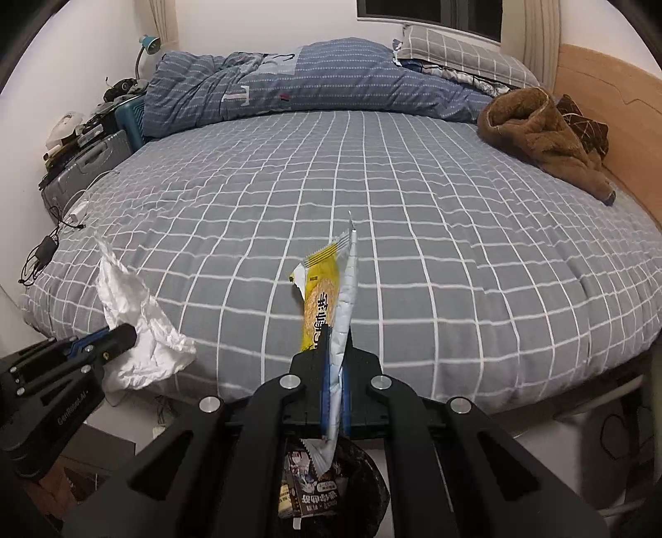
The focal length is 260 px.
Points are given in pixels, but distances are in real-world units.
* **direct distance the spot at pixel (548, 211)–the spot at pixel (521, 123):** 36.1 centimeters
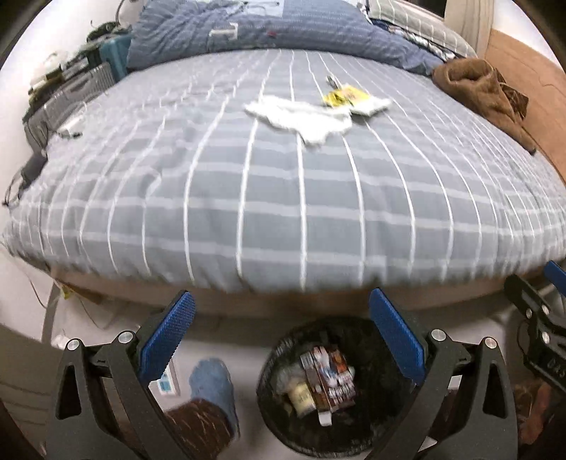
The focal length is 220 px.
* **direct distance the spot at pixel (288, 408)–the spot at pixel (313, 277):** 38.3 centimeters
